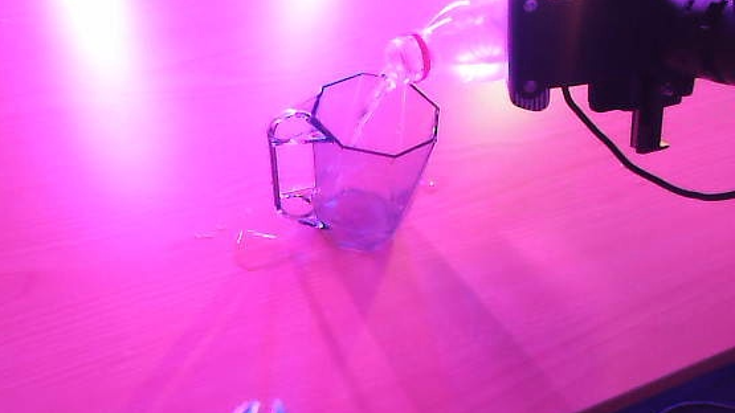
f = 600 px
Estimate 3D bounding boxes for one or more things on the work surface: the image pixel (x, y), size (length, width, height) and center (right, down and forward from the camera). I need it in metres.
clear glass mug: [350, 164], [0.133, 0.088, 0.104], [-0.024, -0.033, 0.417] m

